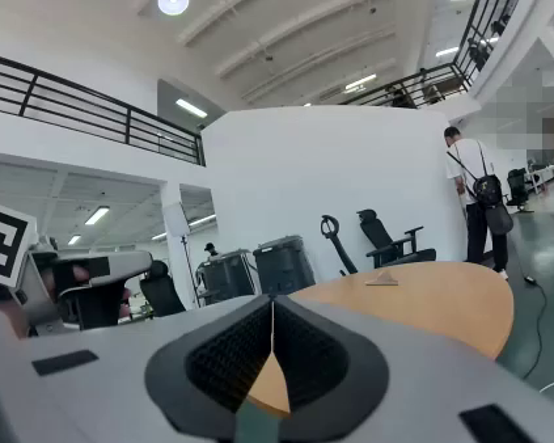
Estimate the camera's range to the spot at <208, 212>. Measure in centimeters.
From the lens, the spot at <208, 212> is about 506.3 cm away.
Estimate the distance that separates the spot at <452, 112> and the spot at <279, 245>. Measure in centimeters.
The direct distance between the spot at <452, 112> and the spot at <279, 245> works out to 318.1 cm.
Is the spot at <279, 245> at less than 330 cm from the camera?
Yes
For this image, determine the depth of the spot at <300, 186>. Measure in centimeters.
Relative to the camera, the spot at <300, 186> sits at a depth of 287.1 cm.
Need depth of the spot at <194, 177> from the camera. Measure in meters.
Looking through the camera, the spot at <194, 177> is about 3.203 m away.
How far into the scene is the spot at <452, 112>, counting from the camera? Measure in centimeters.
From the viewpoint of this photo, the spot at <452, 112> is 208.5 cm away.
